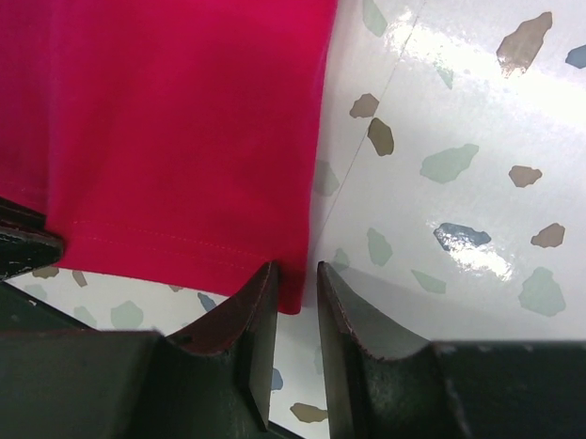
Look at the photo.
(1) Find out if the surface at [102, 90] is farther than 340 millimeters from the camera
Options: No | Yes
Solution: No
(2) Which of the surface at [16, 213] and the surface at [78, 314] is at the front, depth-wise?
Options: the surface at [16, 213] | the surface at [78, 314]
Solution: the surface at [16, 213]
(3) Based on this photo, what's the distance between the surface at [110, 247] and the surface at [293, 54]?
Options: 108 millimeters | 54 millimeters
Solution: 108 millimeters
